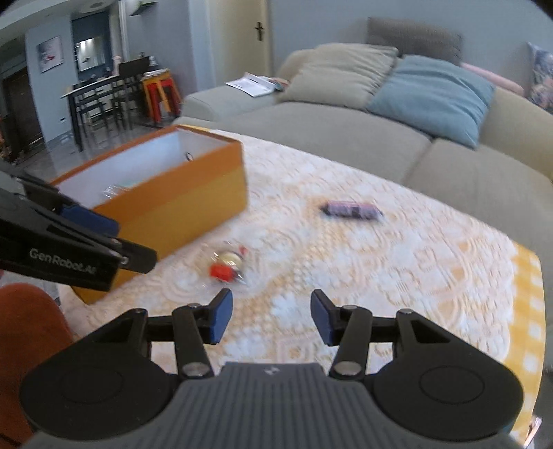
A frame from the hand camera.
Query: From the camera, how far is the point at (449, 307)?
Result: 244 millimetres
Query: Which lies at a shorter distance from the camera: the point at (128, 86) or the point at (458, 325)?
Result: the point at (458, 325)
Query: Answer this for the image: the point at (435, 42) closer to the camera than the point at (103, 311)? Answer yes or no.
Result: no
Query: From the camera, how far is the point at (317, 111)?
Result: 862 millimetres
Query: How far off is the point at (472, 132) from whoever took this picture?
Result: 602 millimetres
